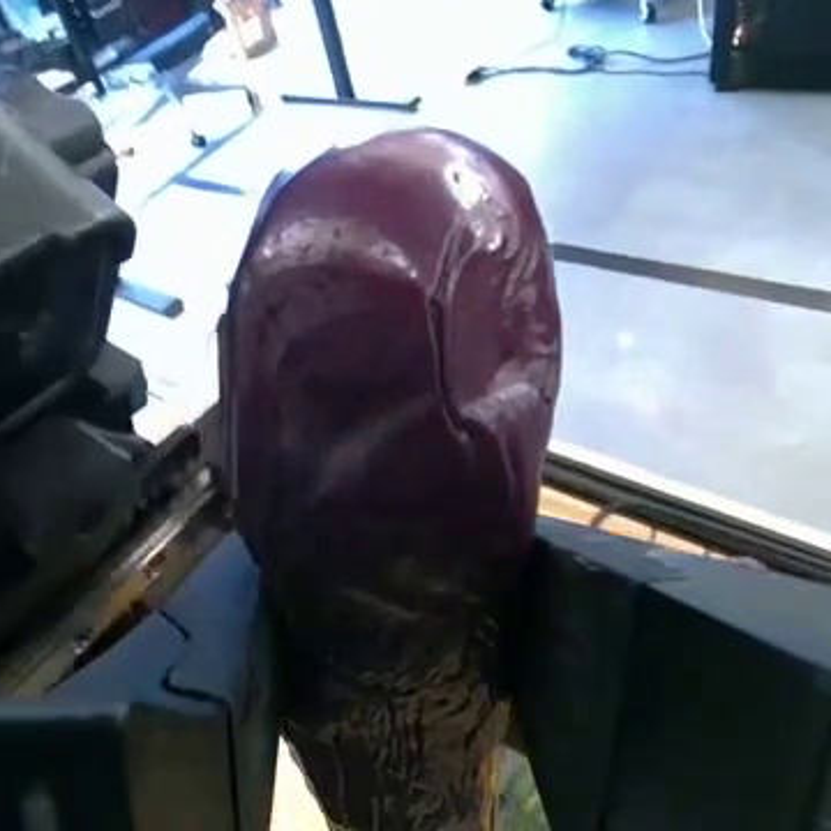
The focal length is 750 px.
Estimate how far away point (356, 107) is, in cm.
328.6
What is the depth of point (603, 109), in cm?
267.0
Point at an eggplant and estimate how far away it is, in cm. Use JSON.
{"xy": [400, 393], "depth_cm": 7.4}
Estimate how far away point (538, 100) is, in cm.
284.7
